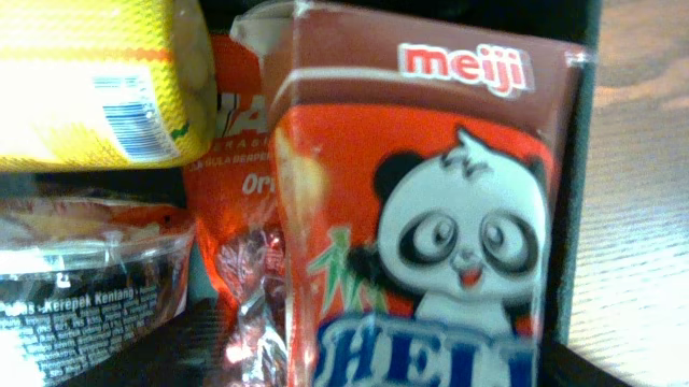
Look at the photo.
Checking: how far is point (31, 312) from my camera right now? 8 centimeters.
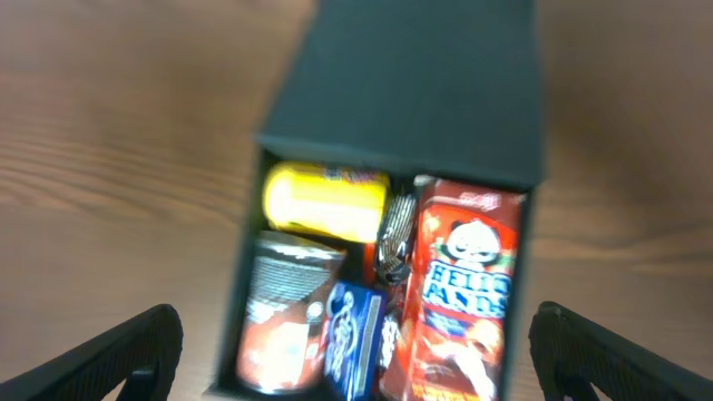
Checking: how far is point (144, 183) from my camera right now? 36 centimeters.
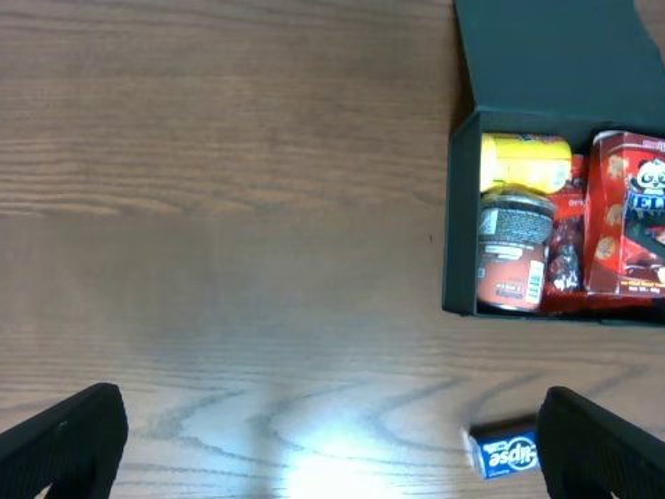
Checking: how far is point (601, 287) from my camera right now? 40 centimeters.
